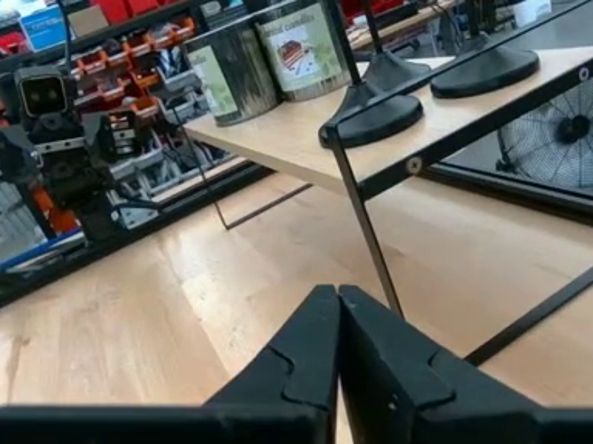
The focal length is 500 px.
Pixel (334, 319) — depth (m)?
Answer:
0.086 m
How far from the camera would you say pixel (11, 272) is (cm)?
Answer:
68.7 cm
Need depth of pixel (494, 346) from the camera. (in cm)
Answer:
32.5 cm
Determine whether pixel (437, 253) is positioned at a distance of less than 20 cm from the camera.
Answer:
nope
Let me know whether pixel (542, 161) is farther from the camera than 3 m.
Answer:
nope
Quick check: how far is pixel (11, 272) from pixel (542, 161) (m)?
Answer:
1.732 m
